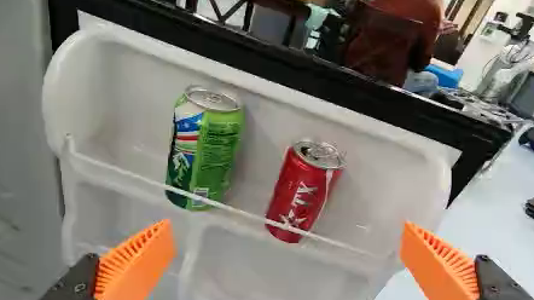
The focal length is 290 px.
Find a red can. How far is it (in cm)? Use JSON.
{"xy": [303, 190], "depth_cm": 26.8}
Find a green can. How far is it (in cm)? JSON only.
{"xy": [203, 146], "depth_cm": 25.4}
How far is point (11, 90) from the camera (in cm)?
32.3
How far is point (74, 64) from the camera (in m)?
0.26
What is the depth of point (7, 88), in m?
0.32
